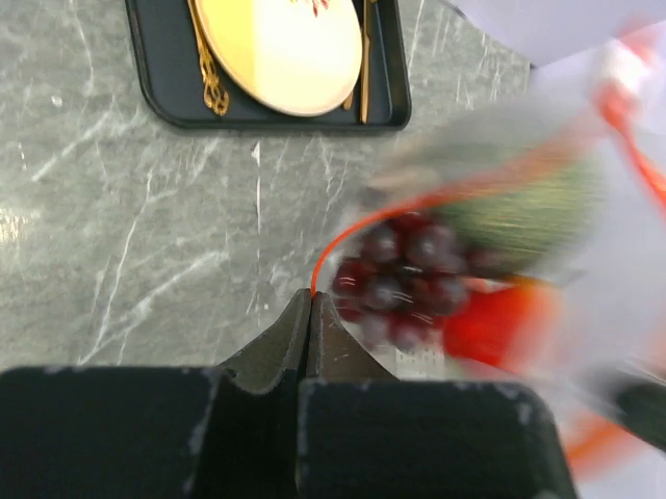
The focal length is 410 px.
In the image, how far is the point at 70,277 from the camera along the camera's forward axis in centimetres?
32.3

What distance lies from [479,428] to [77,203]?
37.2cm

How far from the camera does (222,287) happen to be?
0.401 meters

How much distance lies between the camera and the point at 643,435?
5.12 inches

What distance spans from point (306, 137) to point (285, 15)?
133 mm

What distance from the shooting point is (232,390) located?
4.1 centimetres

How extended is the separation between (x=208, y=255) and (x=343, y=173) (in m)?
0.198

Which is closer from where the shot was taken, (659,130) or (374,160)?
(374,160)

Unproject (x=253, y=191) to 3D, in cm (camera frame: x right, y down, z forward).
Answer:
(-8.1, -6.3, 42.4)

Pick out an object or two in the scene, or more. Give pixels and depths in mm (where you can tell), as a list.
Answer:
- zipper strip (361, 224)
- yellow plate (281, 52): 439 mm
- black tray (171, 99): 374 mm
- blurred green melon (520, 212)

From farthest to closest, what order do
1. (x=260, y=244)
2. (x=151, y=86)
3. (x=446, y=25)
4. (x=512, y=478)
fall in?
(x=446, y=25) → (x=260, y=244) → (x=151, y=86) → (x=512, y=478)

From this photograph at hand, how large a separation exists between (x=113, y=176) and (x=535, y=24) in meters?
0.715

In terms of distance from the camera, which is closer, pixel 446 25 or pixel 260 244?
pixel 260 244

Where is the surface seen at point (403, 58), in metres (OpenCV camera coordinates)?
(0.095, -0.258, 0.539)

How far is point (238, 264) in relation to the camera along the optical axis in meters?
0.412

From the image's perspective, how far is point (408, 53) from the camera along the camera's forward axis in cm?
58.1

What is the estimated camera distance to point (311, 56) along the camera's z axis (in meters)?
0.463

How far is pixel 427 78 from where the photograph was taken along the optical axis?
1.983 ft
